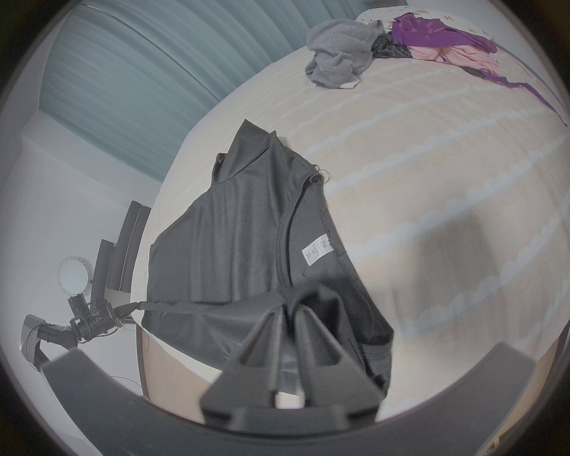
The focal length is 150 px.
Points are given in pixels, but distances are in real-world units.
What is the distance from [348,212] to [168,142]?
222.3cm

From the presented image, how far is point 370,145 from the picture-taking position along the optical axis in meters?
0.160

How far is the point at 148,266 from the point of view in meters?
0.428

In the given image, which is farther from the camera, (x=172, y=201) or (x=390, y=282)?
(x=172, y=201)

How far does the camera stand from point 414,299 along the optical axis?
0.311 feet

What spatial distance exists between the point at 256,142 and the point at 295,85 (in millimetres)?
251

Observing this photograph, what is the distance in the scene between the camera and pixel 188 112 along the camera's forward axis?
1.154 metres

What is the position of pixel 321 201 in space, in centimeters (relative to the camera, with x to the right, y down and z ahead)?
(4.0, -3.0, 16.7)

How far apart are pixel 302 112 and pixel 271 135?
0.092 metres

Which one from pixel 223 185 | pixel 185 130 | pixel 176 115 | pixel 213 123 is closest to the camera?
pixel 223 185

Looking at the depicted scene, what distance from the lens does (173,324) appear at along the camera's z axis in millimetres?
240

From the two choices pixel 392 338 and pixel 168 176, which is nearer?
pixel 392 338

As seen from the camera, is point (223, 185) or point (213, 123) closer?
point (223, 185)

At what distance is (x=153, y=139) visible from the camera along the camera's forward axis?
135.1 cm

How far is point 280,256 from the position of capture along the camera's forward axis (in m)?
0.168

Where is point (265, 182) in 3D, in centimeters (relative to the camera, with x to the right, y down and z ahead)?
(-2.9, -6.9, 22.5)

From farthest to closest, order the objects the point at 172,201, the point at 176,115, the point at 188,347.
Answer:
the point at 176,115, the point at 172,201, the point at 188,347

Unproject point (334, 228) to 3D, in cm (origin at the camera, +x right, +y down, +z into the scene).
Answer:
(4.9, 0.0, 15.0)

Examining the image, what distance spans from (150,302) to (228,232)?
0.377m

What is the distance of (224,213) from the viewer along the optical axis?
0.840 feet

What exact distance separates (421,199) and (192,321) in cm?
35.3

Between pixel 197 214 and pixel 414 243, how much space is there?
0.371 m

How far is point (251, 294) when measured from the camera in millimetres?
170
